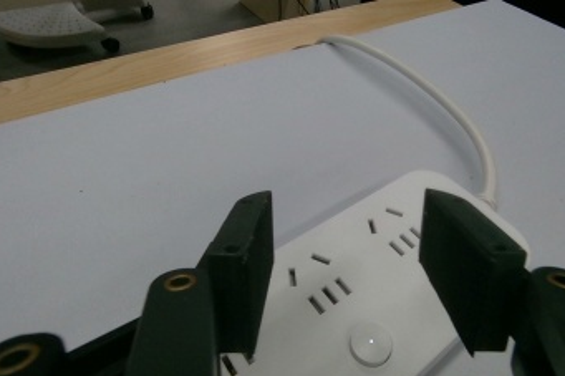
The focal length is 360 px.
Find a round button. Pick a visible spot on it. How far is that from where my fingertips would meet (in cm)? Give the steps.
Where the fingertips would meet: at (340, 222), depth ≈ 11.4 cm
Round button: at (370, 337), depth ≈ 12.2 cm
Ahead = object depth - fingertip depth = 12.2 - 11.4 = 0.8 cm
Right of the fingertips ≈ 1.1 cm
Down from the fingertips ≈ 4.0 cm
Straight-line distance = sqrt(ahead^2 + right^2 + down^2) = sqrt(0.8^2 + 1.1^2 + 4.0^2) = 4.2 cm
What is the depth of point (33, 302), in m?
0.156
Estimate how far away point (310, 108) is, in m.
0.256
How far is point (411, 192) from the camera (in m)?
0.167
